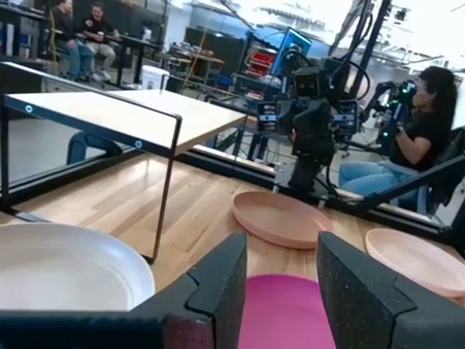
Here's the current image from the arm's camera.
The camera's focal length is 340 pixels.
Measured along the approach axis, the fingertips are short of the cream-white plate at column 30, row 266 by 19 centimeters.
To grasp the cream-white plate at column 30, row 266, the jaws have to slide left.
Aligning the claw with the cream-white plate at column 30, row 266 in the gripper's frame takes 24 centimeters left and 13 centimeters down.
